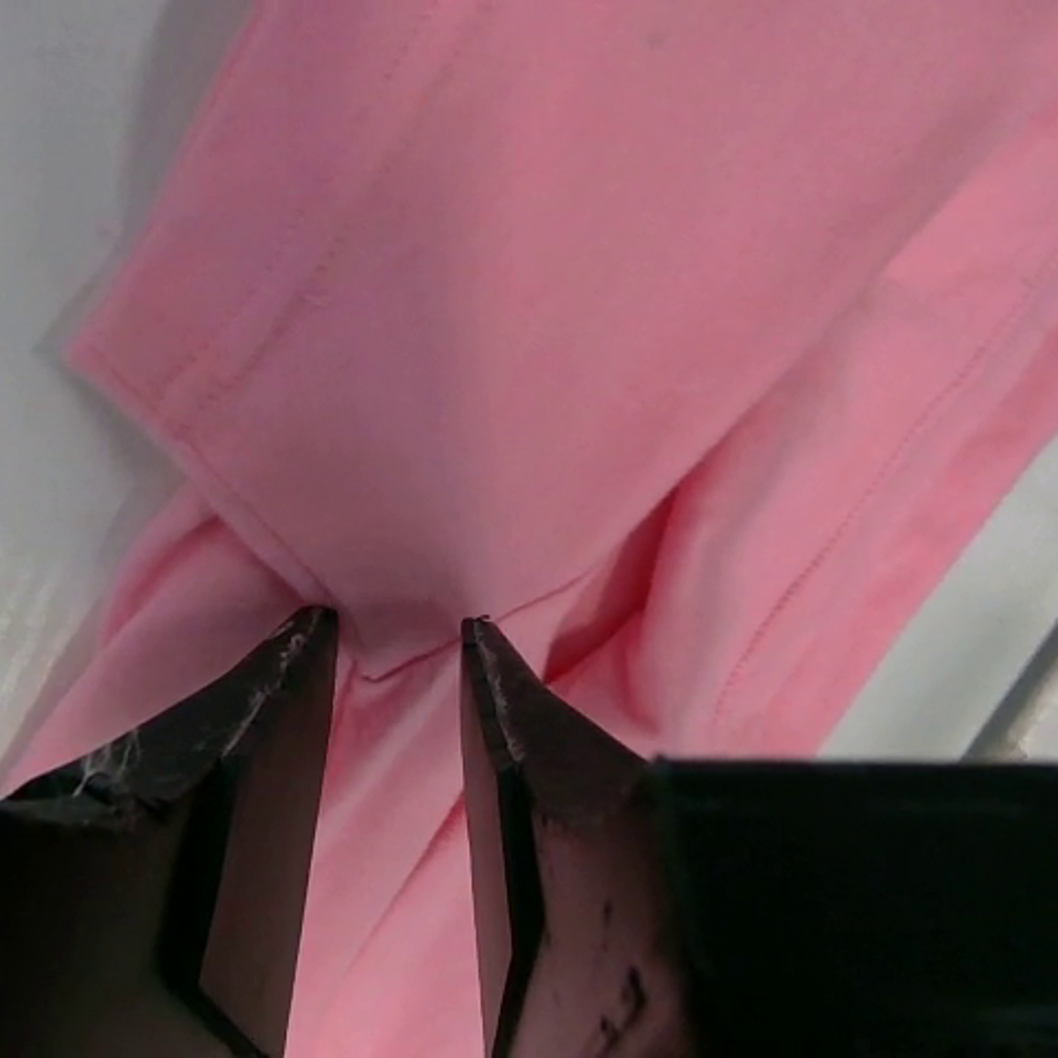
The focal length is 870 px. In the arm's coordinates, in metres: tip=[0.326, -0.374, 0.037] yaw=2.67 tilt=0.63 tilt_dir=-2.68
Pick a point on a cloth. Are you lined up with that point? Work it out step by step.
Cloth: at (640, 331)
Spot straight below the gripper: (383, 622)
Offset right in the picture ≈ 0.047 m
Offset up in the picture ≈ 0.049 m
Picture right, in the arm's axes = (cos(yaw), sin(yaw)) = (cos(2.67), sin(2.67)) = (-0.891, 0.454)
Picture up, in the arm's axes = (-sin(yaw), cos(yaw)) = (-0.454, -0.891)
Move = offset right × picture right + offset up × picture up = 0.047 × (-0.891, 0.454) + 0.049 × (-0.454, -0.891) = (-0.064, -0.022) m
Target = tip + move = (0.326, -0.374) + (-0.064, -0.022) = (0.262, -0.396) m
Distance to move = √((-0.064)² + (-0.022)²) = 0.068 m
Lined up (within 0.02 m)? 0.068 ≥ 0.02, so no
